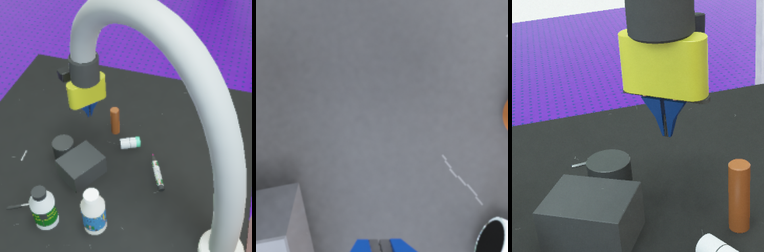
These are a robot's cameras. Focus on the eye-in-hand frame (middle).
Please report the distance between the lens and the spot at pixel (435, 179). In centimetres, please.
Looks like 21.2 centimetres.

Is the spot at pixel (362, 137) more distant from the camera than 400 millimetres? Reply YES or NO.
NO

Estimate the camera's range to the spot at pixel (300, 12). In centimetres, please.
Maybe 19.1 centimetres.

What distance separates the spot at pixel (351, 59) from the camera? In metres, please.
It's roughly 0.198 metres from the lens.

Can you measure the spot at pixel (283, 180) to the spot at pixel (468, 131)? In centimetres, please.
8.5 centimetres

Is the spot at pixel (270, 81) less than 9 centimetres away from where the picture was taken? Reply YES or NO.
NO

